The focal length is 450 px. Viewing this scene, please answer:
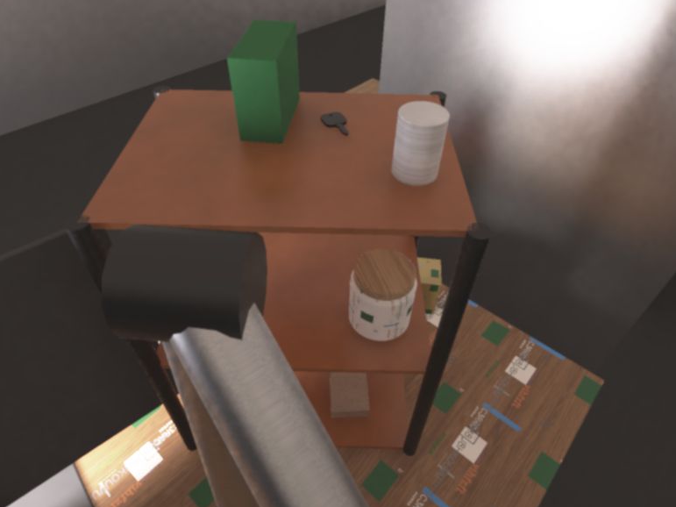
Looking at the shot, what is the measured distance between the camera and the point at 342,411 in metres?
0.738

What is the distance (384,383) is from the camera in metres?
0.798

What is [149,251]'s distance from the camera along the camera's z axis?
0.830 ft

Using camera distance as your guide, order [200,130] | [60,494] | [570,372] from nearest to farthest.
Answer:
[200,130] < [60,494] < [570,372]

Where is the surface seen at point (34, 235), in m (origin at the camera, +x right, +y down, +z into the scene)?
(-1.362, -0.081, 2.025)

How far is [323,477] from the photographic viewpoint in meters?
0.252

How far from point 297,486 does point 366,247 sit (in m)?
0.485

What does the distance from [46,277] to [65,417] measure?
0.225 meters

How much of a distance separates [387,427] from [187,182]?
1.711 feet

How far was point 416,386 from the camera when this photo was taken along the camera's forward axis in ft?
2.638

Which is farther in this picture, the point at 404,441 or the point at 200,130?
the point at 404,441

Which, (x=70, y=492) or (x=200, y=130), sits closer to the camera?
(x=200, y=130)

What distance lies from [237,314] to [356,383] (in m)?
0.566

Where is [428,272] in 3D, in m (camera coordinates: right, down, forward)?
(0.175, 0.036, 0.874)

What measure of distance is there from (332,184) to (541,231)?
0.777 meters

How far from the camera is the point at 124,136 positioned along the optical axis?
2623 mm

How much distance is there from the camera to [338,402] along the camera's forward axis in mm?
748

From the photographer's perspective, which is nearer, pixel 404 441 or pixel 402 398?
pixel 404 441

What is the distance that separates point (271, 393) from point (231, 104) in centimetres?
39.7

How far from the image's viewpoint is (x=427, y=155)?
0.411m

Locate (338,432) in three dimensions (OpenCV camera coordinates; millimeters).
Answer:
(0, 291, 736)

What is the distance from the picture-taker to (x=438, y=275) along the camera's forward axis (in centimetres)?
86.8

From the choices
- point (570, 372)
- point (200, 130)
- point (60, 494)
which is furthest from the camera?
point (570, 372)
